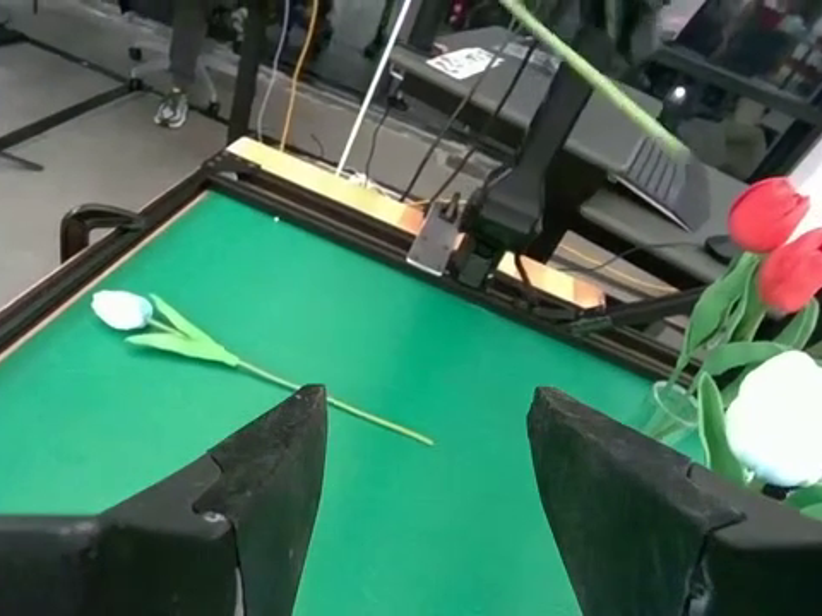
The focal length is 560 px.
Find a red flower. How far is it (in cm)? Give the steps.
Position in the image: (769, 207)
Opposite edges: (741, 194), (788, 237)
Size in the image = √((788 − 741)² + (237 − 194)²) = 64 px
Physical size ≈ 3.6 cm
Depth = focal length × physical size ÷ size in the image = 560 × 3.6 ÷ 64 = 31.5 cm
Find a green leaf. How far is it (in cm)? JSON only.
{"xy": [202, 349], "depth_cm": 51.3}
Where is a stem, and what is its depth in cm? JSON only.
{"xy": [256, 370], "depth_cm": 52.2}
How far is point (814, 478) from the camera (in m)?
0.184
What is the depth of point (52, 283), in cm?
51.4
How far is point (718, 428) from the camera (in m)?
0.218
